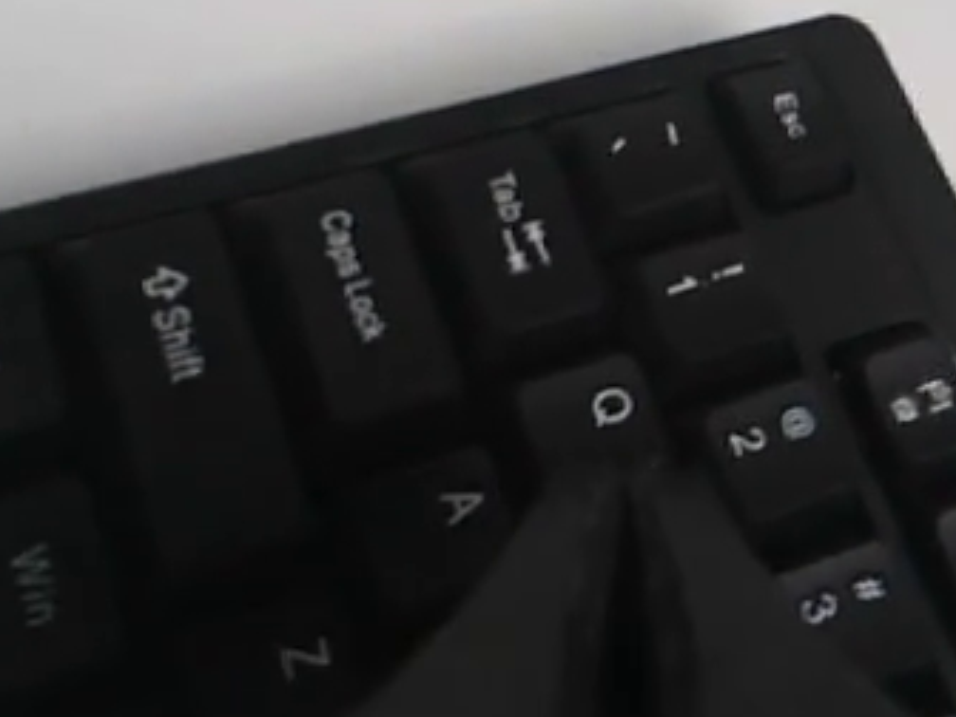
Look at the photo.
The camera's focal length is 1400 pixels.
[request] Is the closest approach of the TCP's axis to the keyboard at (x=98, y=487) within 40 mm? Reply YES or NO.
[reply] NO
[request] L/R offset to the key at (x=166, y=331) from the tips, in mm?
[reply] left: 46
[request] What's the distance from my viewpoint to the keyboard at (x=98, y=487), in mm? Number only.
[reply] 137
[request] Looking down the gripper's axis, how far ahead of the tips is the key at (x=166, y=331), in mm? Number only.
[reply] 31
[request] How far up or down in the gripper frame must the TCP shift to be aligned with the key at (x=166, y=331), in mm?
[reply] up: 16
